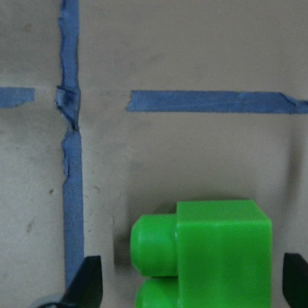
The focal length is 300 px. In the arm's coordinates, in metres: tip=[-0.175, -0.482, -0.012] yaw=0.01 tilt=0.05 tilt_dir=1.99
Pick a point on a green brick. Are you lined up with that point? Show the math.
Green brick: pixel (209, 253)
Spot straight below the gripper: (190, 261)
Offset right in the picture ~ 0.006 m
Offset up in the picture ~ 0.020 m
Picture right, in the arm's axes = (cos(yaw), sin(yaw)) = (cos(0.01), sin(0.01)) = (1.000, 0.010)
Picture up, in the arm's axes = (-sin(yaw), cos(yaw)) = (-0.010, 1.000)
Move = offset right * picture right + offset up * picture up = 0.006 * (1.000, 0.010) + 0.020 * (-0.010, 1.000) = (0.006, 0.020) m
New position = tip + move = (-0.175, -0.482) + (0.006, 0.020) = (-0.169, -0.462) m
Length of the move = sqrt(0.006**2 + 0.020**2) = 0.021 m
Lined up (within 0.02 m)? 0.021 >= 0.02, so no
